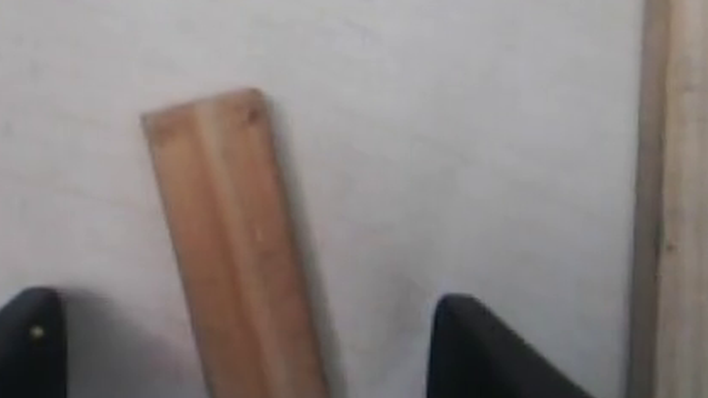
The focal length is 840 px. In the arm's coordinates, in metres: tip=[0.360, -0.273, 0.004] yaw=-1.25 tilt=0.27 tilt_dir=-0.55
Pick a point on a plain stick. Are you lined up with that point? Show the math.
Plain stick: pixel (700, 133)
Spot straight below the gripper: (242, 326)
Error right in the picture ~ 0.076 m
Error up in the picture ~ 0.028 m
Picture right, in the arm's axes = (cos(yaw), sin(yaw)) = (cos(-1.25), sin(-1.25)) = (0.315, -0.949)
Picture up, in the arm's axes = (-sin(yaw), cos(yaw)) = (0.949, 0.315)
Move = error right * picture right + error up * picture up = 0.076 * (0.315, -0.949) + 0.028 * (0.949, 0.315) = (0.051, -0.063) m
New position = tip + move = (0.360, -0.273) + (0.051, -0.063) = (0.411, -0.336) m
Length of the move = sqrt(0.051**2 + (-0.063)**2) = 0.081 m
Lined up (within 0.02 m)? 0.081 >= 0.02, so no
